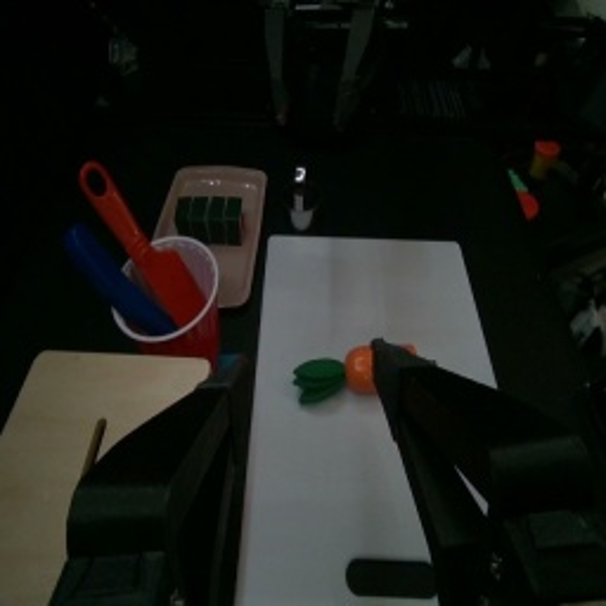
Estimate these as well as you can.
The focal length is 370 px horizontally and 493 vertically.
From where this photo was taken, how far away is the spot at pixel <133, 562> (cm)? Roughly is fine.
7 cm
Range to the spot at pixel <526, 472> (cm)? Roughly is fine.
7 cm
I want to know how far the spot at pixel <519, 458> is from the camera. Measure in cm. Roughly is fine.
7 cm
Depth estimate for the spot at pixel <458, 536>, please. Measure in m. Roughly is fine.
0.10 m
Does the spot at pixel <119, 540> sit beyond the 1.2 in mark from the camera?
yes
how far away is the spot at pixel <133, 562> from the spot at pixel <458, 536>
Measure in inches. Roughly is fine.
3 in
